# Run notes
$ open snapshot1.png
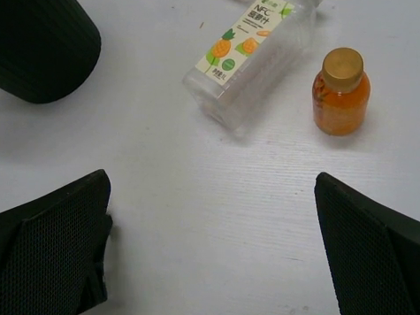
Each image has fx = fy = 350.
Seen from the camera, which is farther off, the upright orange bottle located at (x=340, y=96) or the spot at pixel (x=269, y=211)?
spot at pixel (x=269, y=211)
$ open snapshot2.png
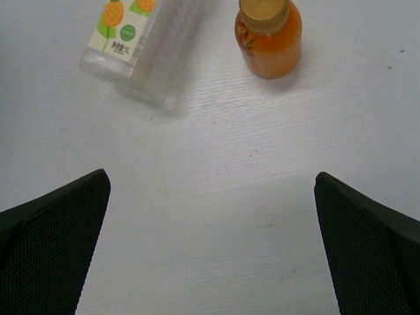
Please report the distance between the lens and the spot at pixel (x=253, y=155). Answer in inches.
14.8
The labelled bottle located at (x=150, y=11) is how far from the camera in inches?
12.9
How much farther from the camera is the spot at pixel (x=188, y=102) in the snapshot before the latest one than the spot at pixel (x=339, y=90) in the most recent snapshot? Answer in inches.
5.9
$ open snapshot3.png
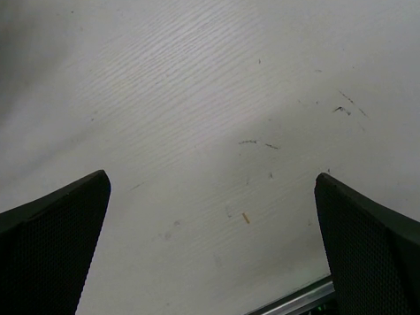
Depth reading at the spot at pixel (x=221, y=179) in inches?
12.6
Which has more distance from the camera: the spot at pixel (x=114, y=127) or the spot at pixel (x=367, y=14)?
spot at pixel (x=114, y=127)
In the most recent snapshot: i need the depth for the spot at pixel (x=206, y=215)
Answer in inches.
12.9
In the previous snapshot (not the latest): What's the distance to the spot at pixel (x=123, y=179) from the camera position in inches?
16.2
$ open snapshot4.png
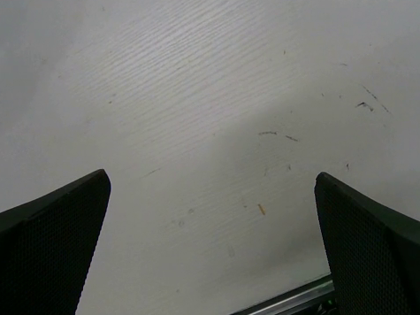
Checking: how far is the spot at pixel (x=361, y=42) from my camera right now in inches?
11.3
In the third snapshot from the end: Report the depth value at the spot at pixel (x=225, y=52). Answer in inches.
15.5
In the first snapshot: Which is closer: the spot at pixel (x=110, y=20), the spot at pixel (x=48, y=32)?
spot at pixel (x=48, y=32)
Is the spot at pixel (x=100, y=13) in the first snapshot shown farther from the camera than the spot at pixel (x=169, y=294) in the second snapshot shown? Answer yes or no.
yes
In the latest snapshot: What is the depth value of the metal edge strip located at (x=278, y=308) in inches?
13.0
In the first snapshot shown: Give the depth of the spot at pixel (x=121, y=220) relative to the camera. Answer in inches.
18.9
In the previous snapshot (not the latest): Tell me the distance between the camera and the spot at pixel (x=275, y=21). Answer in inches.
11.7
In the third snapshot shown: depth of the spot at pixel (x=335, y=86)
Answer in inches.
11.6
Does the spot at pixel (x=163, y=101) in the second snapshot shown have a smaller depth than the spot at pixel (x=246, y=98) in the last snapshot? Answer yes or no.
no
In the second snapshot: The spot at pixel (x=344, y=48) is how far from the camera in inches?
14.2
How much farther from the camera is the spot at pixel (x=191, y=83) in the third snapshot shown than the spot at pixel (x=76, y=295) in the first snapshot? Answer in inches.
7.5
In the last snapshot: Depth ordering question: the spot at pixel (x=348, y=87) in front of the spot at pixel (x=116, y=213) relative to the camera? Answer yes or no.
yes
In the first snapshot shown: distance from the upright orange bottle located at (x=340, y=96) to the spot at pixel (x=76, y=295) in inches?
12.4
